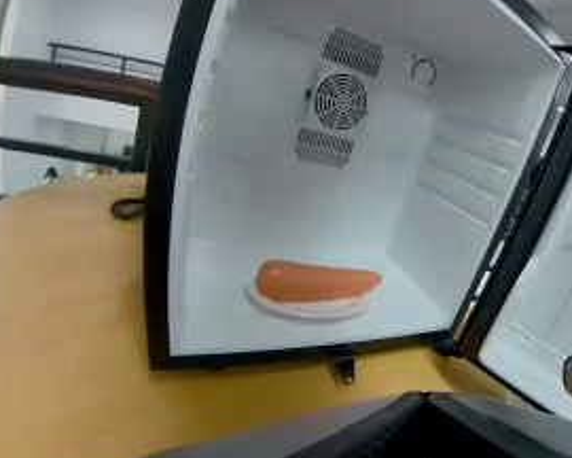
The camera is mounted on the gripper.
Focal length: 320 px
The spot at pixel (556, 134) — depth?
~27.6 centimetres.
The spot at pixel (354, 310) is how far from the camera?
~41.8 centimetres.
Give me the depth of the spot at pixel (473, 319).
~37.3 centimetres.
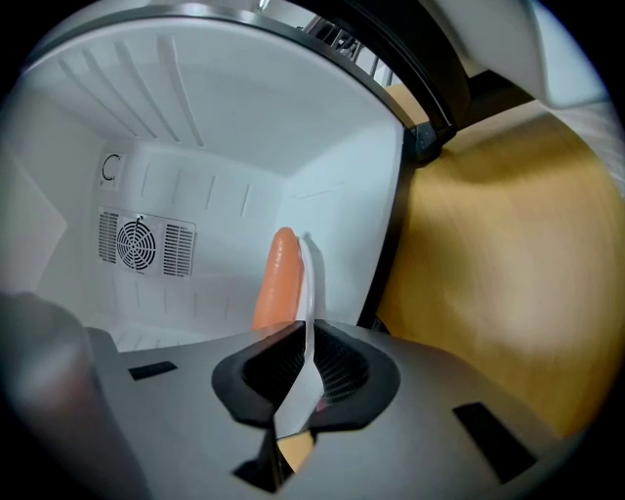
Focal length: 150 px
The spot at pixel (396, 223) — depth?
~12.3 centimetres.
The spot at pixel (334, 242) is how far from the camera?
~13.0 centimetres.
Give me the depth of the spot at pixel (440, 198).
~10.1 centimetres.
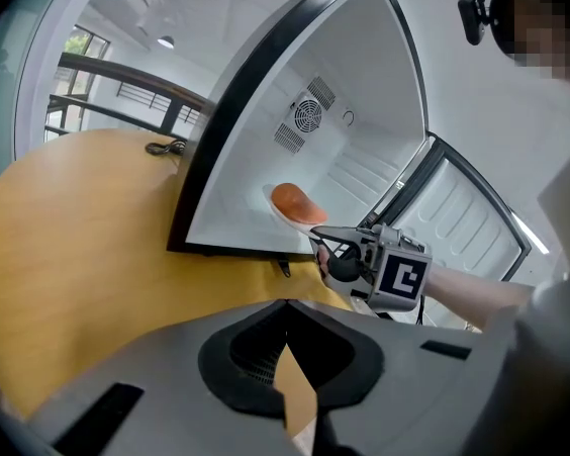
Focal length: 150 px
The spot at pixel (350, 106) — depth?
~35.6 centimetres.
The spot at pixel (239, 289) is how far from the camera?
~22.6 centimetres.
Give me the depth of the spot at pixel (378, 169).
~36.1 centimetres.
